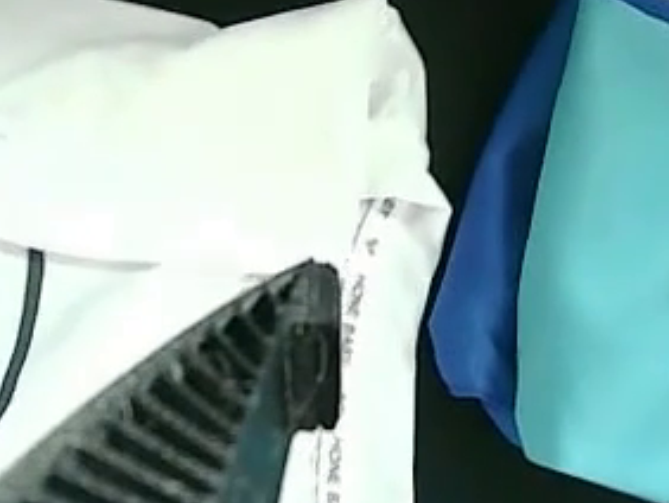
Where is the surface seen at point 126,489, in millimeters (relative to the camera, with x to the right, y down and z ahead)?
(-18, 20, 98)

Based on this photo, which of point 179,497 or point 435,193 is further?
point 435,193

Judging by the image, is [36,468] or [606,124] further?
[606,124]

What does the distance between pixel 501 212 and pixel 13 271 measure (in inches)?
5.69

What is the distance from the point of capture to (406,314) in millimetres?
330

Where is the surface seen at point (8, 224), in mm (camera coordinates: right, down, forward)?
(-94, -8, 319)

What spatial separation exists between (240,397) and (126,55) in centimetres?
23.8

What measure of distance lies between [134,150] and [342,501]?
4.69 inches

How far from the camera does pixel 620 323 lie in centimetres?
29.9

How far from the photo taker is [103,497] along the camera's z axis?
0.097 metres

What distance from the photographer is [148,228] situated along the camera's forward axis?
0.322 metres

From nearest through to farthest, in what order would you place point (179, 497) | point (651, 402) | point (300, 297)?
point (179, 497), point (300, 297), point (651, 402)

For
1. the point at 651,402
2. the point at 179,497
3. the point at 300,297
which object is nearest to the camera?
the point at 179,497

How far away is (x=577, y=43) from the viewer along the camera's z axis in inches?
12.61

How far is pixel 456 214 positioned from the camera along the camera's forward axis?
344mm

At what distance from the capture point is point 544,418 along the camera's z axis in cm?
29.1

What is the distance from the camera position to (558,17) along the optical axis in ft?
1.104

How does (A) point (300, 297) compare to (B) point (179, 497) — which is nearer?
(B) point (179, 497)

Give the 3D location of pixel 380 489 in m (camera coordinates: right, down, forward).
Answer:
(0.014, 0.069, 0.321)

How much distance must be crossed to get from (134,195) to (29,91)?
44 millimetres

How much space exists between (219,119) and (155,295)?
55 millimetres

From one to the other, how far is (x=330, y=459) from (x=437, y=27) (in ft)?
0.482

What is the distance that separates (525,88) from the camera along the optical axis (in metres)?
0.336
